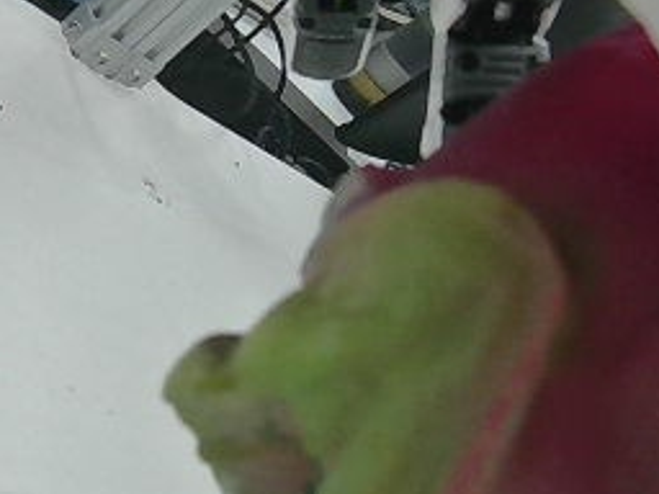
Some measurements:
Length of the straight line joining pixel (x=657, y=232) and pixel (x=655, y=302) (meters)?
0.006 m
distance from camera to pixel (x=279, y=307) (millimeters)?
117 mm
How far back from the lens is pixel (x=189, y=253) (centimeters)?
69.9 cm
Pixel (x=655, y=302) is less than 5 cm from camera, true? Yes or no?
No
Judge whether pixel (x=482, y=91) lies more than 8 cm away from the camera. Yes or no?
Yes
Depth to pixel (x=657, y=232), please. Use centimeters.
10.4 cm
